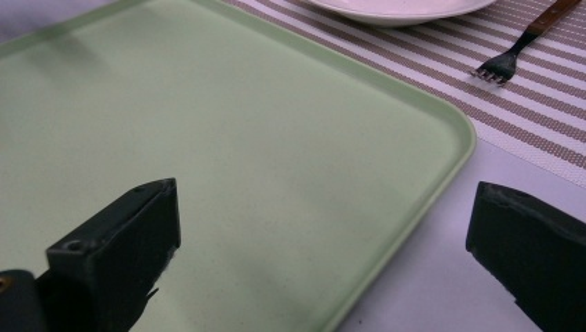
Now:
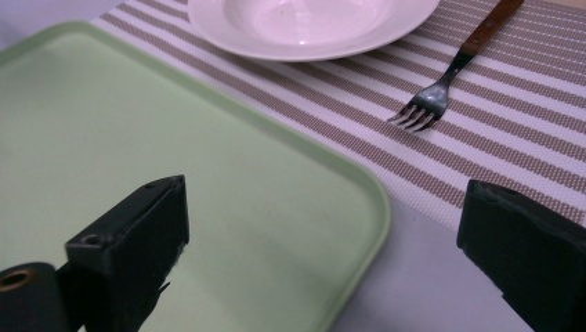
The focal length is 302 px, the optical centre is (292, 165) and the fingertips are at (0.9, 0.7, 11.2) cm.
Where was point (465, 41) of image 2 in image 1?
[530, 24]
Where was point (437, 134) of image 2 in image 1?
[508, 93]
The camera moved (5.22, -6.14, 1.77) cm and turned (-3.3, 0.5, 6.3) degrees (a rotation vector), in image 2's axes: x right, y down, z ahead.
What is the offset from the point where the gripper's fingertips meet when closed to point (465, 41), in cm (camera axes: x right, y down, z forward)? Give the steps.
In image 1: (530, 24)
Lens distortion: small
Corrected for the turn = (530, 24) rotated by (3.3, -0.5, -6.3) degrees = (515, -23)
Shift in y = -23 - 41 = -64 px
Pixels from centre = -23 - 165 = -188 px
Depth = (focal length * move down - pixels from centre * move ahead) / shift = (302 * (-6.14) - (-188) * 1.77) / (-64) = (-1854.28 - (-332.76)) / (-64) = -1521.52 / (-64) = 23.8 cm
Right of the camera: about 13.8 cm
Down from the camera: about -9.9 cm
Offset = (right, down, depth) - fingertips = (13.8, -9.9, 23.8) - (0.9, 0.7, 11.2) = (12.9, -10.6, 12.6) cm
Is that point where the fingertips would close? no
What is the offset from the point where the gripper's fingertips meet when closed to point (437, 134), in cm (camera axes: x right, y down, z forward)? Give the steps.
In image 1: (508, 93)
Lens distortion: small
Corrected for the turn = (508, 93) rotated by (3.3, -0.5, -6.3) degrees = (498, 51)
Shift in y = 51 - 134 = -83 px
Pixels from centre = 51 - 165 = -114 px
Depth = (focal length * move down - pixels from centre * move ahead) / shift = (302 * (-6.14) - (-114) * 1.77) / (-83) = (-1854.28 - (-201.78)) / (-83) = -1652.5 / (-83) = 19.9 cm
Right of the camera = (x - centre x) * depth / focal length = (437 - 292) * 19.9 / 302 = 9.6 cm
Down from the camera = (y - centre y) * depth / focal length = (134 - 165) * 19.9 / 302 = -2.0 cm
Offset = (right, down, depth) - fingertips = (9.6, -2.0, 19.9) - (0.9, 0.7, 11.2) = (8.7, -2.7, 8.7) cm
Is that point where the fingertips would close? no
